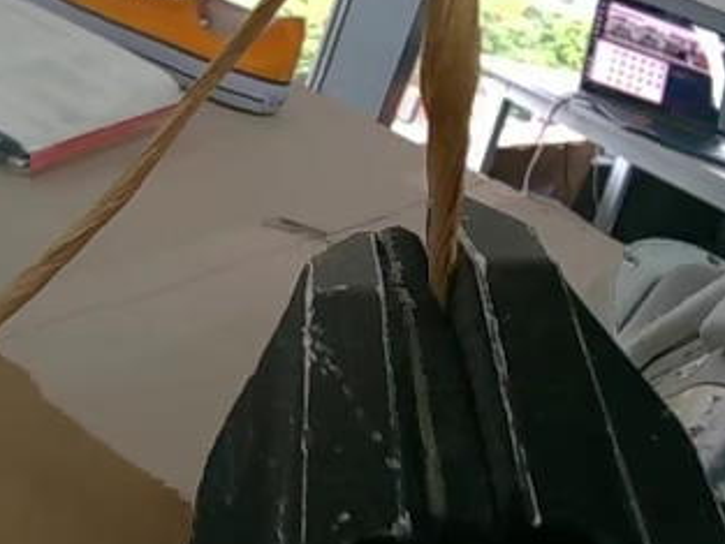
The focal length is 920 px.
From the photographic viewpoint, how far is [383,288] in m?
0.075

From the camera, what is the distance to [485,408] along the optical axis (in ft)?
0.210

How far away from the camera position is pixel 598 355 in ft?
0.223

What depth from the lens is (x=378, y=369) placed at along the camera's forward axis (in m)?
0.067

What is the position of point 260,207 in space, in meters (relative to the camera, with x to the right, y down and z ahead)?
(-0.061, -0.039, 0.544)

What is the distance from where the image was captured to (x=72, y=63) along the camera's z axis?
558 mm

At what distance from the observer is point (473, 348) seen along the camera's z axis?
0.068 metres

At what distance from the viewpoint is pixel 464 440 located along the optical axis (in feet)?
0.209

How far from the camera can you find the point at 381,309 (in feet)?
0.239

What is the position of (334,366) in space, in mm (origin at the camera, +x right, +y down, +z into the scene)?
(-2, 7, 67)

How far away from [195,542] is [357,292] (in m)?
0.023

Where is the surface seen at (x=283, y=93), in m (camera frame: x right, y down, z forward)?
(-0.061, -0.140, 0.705)

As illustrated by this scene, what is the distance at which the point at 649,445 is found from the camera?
63mm
